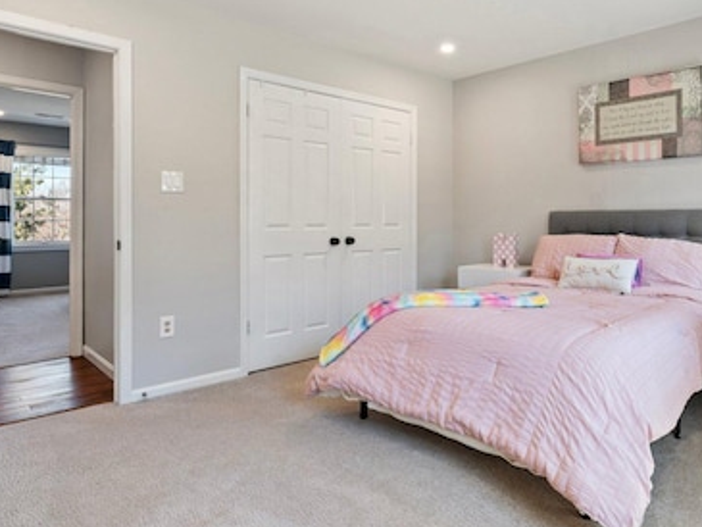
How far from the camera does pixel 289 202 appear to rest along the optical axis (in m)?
3.96

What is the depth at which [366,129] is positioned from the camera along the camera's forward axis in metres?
4.32

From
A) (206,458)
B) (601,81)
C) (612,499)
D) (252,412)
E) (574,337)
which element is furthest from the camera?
(601,81)

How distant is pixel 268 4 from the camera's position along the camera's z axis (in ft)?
11.0

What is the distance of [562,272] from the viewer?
135 inches

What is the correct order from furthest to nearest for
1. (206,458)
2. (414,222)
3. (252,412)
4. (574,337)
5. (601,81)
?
(414,222) > (601,81) > (252,412) > (206,458) > (574,337)

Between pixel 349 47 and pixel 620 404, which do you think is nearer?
pixel 620 404

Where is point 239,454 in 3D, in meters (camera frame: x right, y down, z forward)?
(-0.48, 0.86, 2.60)

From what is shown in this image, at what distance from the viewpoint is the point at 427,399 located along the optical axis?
2.32 meters

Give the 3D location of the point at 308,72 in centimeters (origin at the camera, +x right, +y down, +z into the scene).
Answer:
(-30, -148, 396)

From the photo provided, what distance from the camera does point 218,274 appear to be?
367 cm

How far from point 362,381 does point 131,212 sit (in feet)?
5.73

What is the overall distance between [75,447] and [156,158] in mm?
1616

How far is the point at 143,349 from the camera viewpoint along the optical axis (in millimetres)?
3423

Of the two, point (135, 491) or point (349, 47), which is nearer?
point (135, 491)

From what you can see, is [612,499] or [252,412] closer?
[612,499]

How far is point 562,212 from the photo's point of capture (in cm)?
404

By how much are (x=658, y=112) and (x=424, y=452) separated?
9.30ft

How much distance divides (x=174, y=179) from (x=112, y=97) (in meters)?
0.74

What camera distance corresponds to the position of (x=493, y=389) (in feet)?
6.80

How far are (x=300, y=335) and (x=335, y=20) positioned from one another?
91.2 inches

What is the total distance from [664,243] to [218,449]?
2.88 metres

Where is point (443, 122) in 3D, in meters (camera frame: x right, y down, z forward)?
(0.92, -1.39, 4.87)
